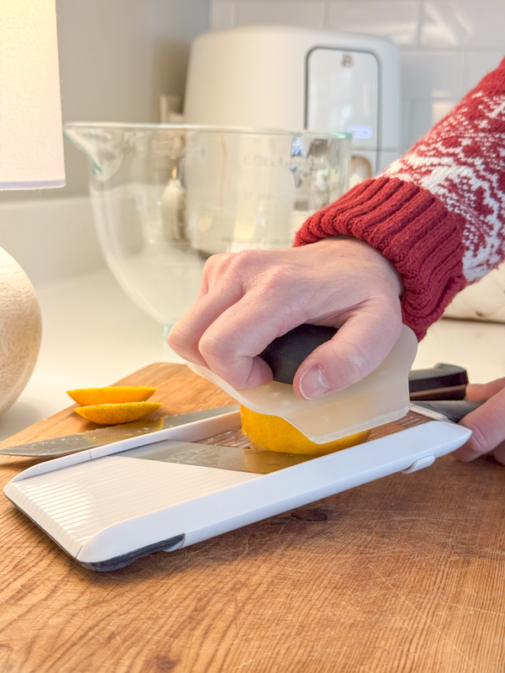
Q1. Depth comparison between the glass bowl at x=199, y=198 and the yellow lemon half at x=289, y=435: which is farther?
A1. The glass bowl

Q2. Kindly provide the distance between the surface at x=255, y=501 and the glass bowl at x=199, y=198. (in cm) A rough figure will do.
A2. 40 centimetres

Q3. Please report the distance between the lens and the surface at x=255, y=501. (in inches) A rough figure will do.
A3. 21 inches

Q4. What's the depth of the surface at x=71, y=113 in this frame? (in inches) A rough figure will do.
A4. 47 inches

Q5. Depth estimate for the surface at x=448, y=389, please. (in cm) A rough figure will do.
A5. 73 centimetres

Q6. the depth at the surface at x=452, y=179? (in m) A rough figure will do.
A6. 0.65 metres

